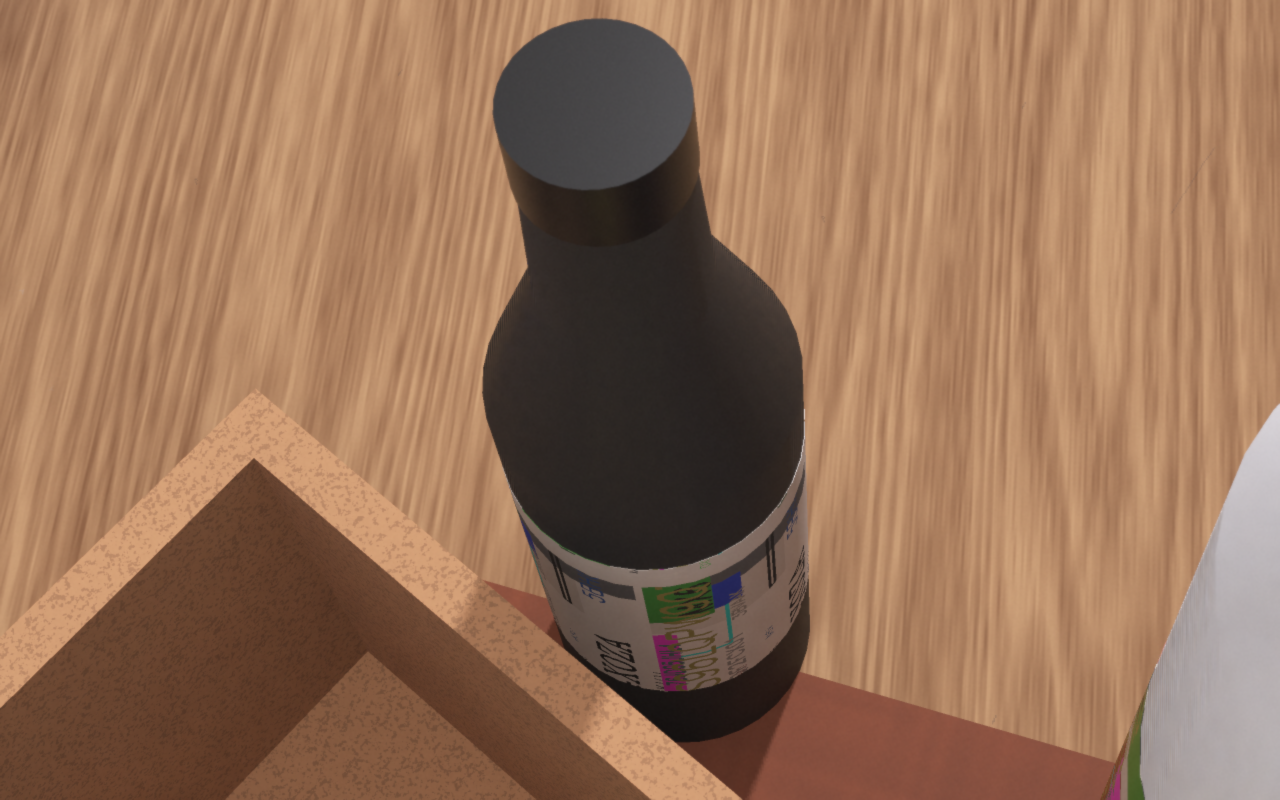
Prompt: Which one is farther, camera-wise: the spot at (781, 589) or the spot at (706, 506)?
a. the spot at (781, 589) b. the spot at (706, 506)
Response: a

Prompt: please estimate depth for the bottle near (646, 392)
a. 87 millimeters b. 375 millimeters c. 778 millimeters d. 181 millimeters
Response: b

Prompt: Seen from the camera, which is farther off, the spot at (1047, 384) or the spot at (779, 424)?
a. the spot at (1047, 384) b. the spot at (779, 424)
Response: a

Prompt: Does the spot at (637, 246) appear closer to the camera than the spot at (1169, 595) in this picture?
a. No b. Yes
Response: b

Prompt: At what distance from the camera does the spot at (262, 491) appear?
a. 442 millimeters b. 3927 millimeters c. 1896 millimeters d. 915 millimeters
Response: a

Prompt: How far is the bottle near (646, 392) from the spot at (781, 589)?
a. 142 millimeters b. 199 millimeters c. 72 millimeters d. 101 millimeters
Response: d

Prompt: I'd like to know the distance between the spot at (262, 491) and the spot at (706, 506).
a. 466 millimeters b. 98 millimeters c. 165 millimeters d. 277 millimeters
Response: b

